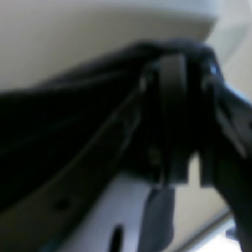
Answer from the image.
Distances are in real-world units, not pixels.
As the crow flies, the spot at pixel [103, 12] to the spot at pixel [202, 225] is 333 millimetres.
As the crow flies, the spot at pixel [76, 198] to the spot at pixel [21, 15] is 502 millimetres.
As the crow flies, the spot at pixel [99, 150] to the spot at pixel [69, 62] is 482 millimetres.
